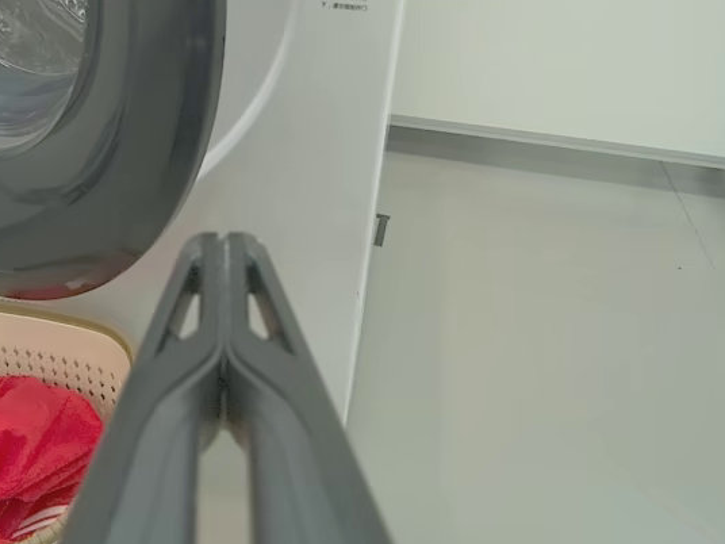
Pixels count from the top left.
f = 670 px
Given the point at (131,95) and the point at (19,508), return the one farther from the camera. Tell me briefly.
The point at (19,508), it's more distant.
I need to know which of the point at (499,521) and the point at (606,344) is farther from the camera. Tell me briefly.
Probably the point at (606,344).
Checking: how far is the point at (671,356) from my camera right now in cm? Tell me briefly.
83.5 centimeters.
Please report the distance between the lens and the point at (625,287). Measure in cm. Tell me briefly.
It's about 93.0 centimeters away.
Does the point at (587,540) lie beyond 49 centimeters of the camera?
yep
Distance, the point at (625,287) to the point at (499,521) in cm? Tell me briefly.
They're about 41.6 centimeters apart.
